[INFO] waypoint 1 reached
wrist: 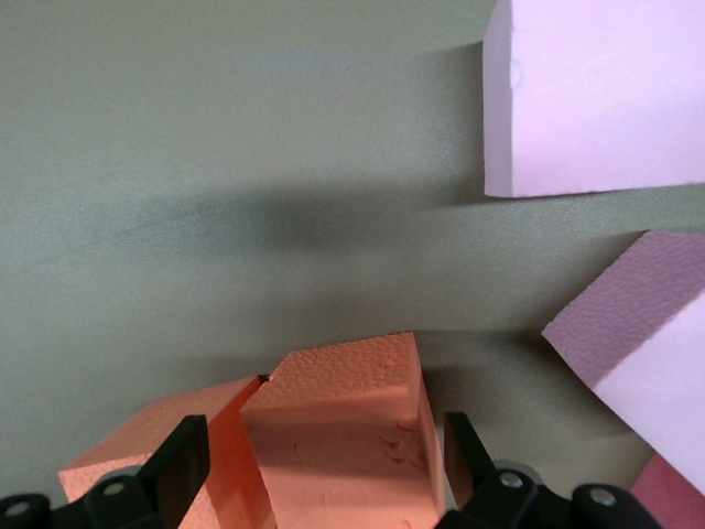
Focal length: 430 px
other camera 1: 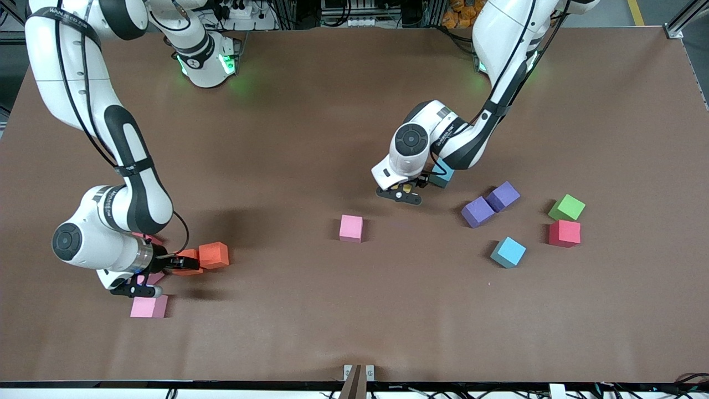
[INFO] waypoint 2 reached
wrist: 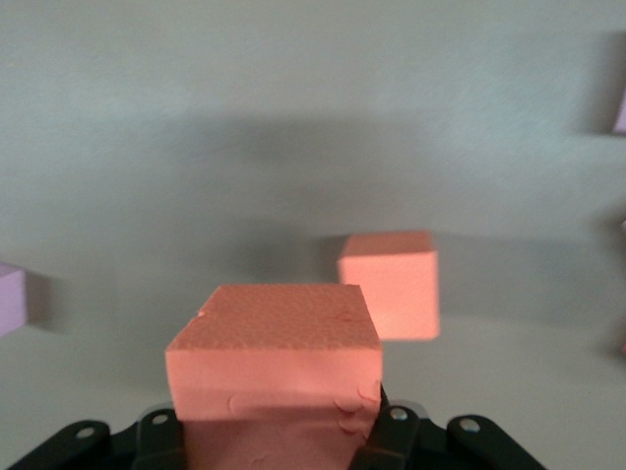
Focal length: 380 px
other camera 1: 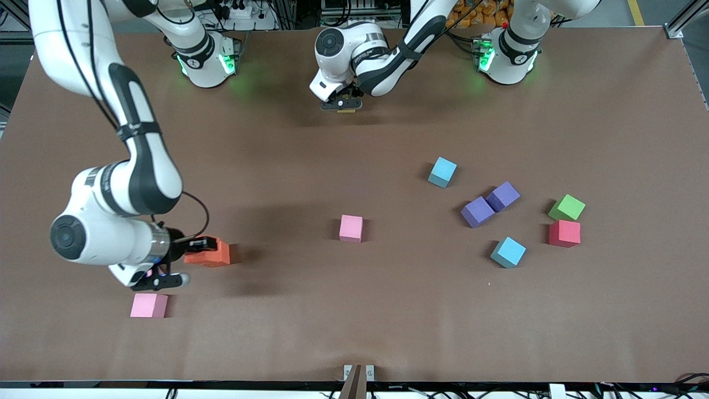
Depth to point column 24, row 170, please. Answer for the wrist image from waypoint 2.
13.9 in

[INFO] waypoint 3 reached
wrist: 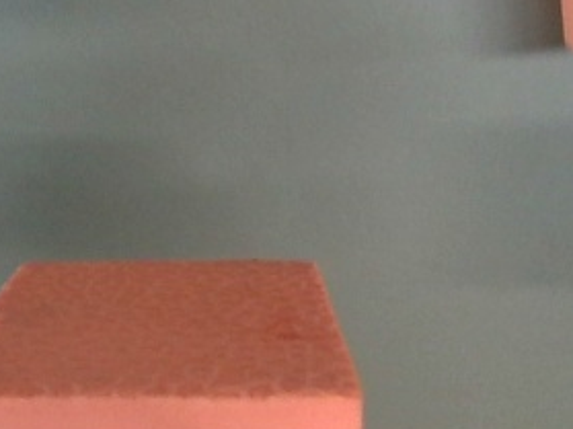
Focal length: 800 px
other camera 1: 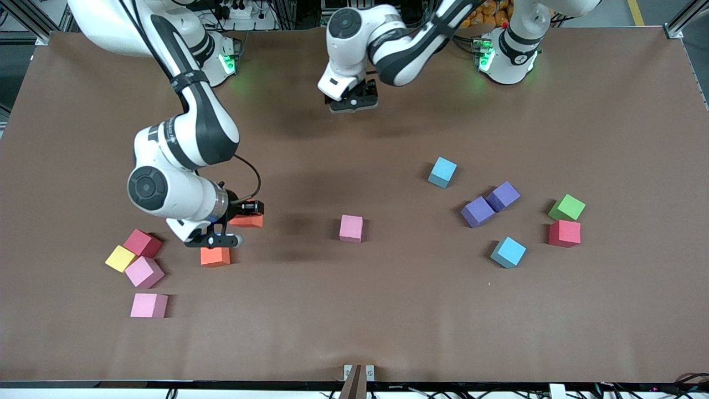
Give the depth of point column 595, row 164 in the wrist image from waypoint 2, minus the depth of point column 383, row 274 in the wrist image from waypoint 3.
-2.9 in

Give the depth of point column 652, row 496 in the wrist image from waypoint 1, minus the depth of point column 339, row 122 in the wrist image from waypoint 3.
-5.4 in

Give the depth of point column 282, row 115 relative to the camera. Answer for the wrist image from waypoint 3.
12.2 in

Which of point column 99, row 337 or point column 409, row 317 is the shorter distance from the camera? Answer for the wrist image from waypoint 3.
point column 99, row 337

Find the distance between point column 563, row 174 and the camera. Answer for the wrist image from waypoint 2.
10.4 in

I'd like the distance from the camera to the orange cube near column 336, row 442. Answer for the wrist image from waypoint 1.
5.6 in

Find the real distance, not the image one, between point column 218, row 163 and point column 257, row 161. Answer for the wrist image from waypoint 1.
0.7 in

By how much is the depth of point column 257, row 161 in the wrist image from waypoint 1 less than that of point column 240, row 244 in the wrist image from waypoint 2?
5.4 in

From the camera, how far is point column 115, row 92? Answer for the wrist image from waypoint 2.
12.4 in

